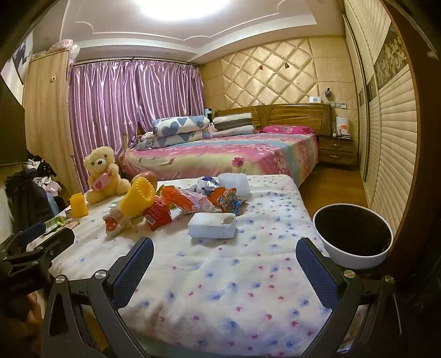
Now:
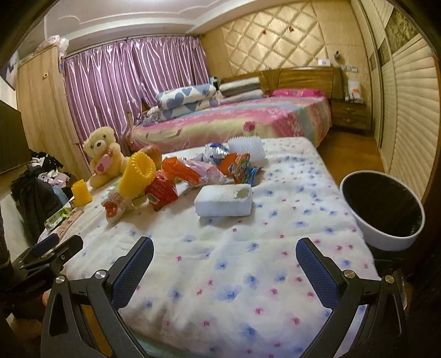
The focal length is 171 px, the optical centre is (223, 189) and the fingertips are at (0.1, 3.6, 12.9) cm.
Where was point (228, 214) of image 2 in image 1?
[215, 236]
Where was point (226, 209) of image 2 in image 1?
[214, 232]
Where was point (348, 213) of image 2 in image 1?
[317, 238]
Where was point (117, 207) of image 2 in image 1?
[116, 222]
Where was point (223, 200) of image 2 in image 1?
[212, 224]
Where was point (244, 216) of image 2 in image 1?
[229, 238]
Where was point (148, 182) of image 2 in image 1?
[148, 205]
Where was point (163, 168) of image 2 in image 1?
[162, 195]
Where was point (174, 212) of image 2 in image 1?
[168, 232]
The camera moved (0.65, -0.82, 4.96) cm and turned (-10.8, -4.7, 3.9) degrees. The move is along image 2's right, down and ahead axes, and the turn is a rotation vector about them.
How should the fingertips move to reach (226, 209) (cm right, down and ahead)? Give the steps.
Same point in image 1: (214, 232)
Lens distortion: too large to triangulate
Depth by eye ≈ 21.4 cm
Right of the camera = (x - centre x) * depth / focal length = (226 - 223) * 21.4 / 171 = 0.4 cm
Down from the camera = (y - centre y) * depth / focal length = (209 - 189) * 21.4 / 171 = 2.5 cm
From the fingertips = (right, down, depth) - fingertips = (0.4, 2.5, 21.4) - (0.1, 3.6, 12.9) = (0.3, -1.1, 8.5) cm
Between the fingers? no
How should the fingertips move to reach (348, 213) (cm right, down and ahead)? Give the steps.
Same point in image 1: (317, 238)
Lens distortion: too large to triangulate
Depth by eye ≈ 17.2 cm
Right of the camera ≈ 15.8 cm
Down from the camera ≈ 3.0 cm
From the fingertips = (right, down, depth) - fingertips = (15.8, 3.0, 17.2) - (0.1, 3.6, 12.9) = (15.7, -0.6, 4.3) cm
Between the fingers? no
